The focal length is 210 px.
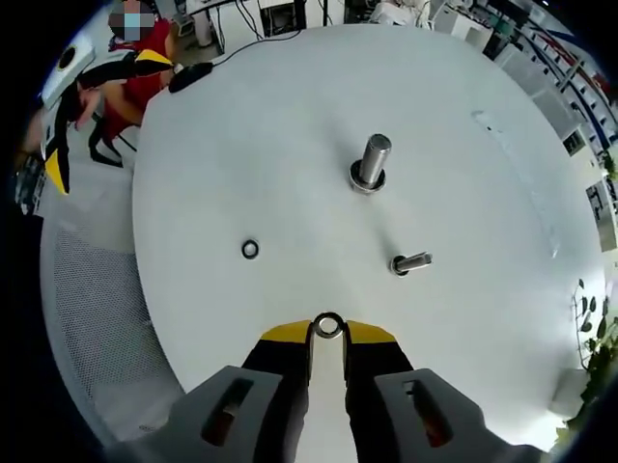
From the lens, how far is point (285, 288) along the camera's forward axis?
185mm

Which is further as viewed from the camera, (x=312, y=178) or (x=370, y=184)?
(x=312, y=178)

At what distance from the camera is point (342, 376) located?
6.35 inches

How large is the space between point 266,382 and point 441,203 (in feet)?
0.758

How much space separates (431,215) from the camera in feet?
0.646

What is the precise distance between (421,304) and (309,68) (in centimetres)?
38.5

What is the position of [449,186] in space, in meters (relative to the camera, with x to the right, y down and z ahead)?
(0.158, -0.058, 0.205)

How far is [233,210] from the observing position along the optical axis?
0.206 meters

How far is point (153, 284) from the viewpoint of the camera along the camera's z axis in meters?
0.189

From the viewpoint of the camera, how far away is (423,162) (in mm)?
213

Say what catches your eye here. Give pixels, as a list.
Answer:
- thin metal ring washer (316, 325)

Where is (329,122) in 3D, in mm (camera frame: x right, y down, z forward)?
(15, -142, 231)

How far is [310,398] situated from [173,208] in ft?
0.881

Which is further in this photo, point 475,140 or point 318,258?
point 475,140

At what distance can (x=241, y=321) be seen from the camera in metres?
0.178

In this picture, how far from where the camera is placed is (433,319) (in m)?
0.171

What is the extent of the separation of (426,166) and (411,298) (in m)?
0.153

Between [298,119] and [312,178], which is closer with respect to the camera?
[312,178]
